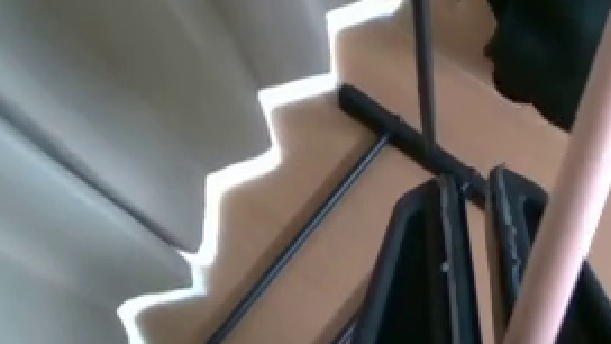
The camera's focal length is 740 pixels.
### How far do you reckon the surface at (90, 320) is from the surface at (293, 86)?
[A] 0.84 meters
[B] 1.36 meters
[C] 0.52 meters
[C] 0.52 meters

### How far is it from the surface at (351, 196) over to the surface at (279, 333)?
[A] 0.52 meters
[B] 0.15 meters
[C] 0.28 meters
[C] 0.28 meters

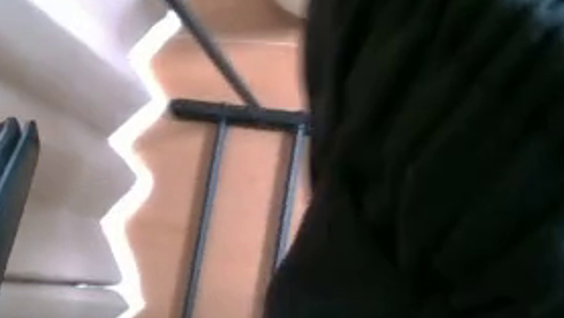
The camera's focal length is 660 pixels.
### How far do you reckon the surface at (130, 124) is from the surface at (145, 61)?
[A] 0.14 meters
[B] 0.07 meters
[A] 0.14 meters

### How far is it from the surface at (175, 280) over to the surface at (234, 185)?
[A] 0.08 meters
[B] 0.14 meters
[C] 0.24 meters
[C] 0.24 meters

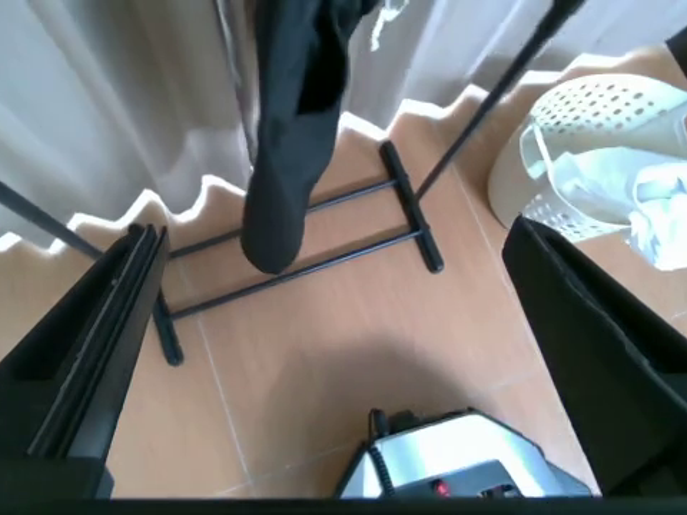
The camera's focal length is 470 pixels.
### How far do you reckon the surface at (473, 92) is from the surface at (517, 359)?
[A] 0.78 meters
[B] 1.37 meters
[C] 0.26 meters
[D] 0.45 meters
[A] 0.78 meters

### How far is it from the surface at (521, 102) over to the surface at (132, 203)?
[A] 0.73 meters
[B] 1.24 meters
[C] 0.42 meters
[B] 1.24 meters

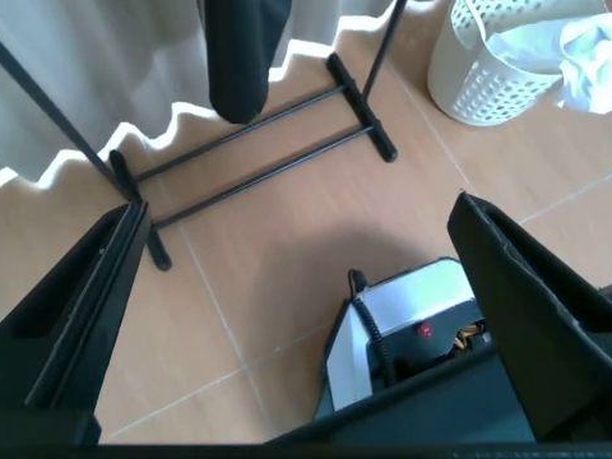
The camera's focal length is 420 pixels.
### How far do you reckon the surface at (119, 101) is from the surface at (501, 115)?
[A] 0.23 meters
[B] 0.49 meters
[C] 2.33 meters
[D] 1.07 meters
[D] 1.07 meters

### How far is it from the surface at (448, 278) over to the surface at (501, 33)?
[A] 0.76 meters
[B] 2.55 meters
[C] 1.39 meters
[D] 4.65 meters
[A] 0.76 meters

